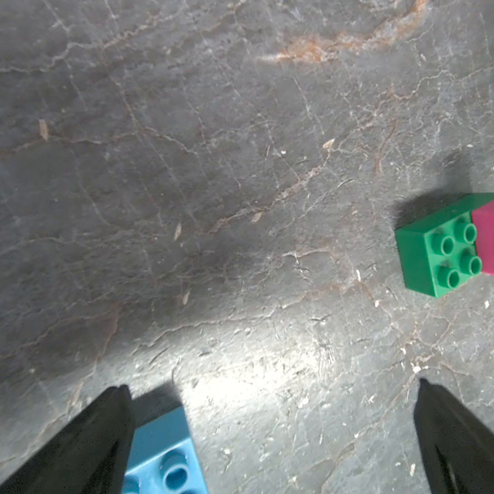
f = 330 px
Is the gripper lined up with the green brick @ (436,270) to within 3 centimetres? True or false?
False
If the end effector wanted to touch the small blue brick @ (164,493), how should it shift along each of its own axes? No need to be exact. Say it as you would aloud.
Left by four centimetres, down by four centimetres and back by zero centimetres
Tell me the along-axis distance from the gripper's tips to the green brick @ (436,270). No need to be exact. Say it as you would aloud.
Seven centimetres
